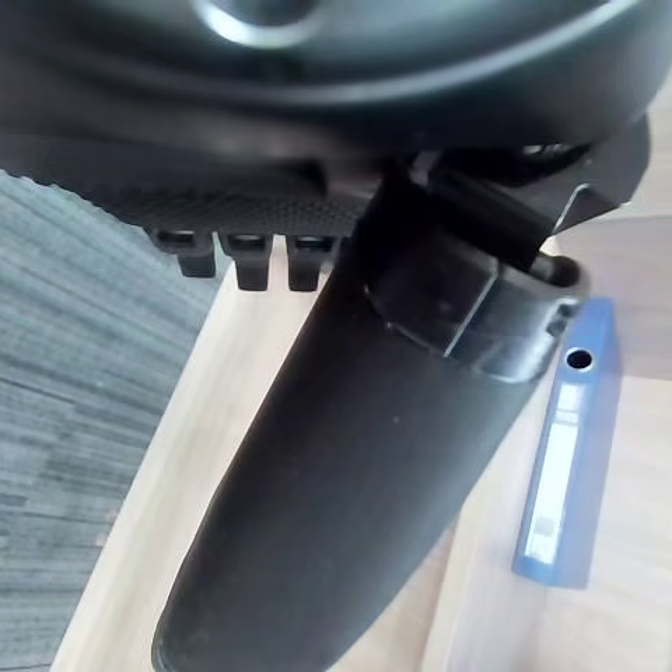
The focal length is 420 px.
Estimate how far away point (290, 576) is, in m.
0.062
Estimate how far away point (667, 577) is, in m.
0.512
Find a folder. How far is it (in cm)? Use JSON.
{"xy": [566, 462], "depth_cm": 42.7}
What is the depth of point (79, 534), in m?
0.561
